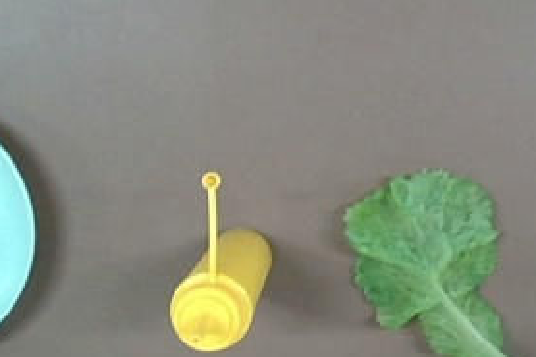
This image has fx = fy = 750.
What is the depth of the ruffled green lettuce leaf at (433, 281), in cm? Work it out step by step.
Real size ≈ 9.8 cm
Opposite edges: (365, 295), (492, 270)
Size in the image = sqrt((492 - 365)^2 + (295 - 270)^2) = 129 px
Depth = focal length * real size / size in the image = 750 * 9.8 / 129 = 57.0 cm
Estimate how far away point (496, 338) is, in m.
0.564
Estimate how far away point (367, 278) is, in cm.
56.6
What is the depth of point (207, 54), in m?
0.553
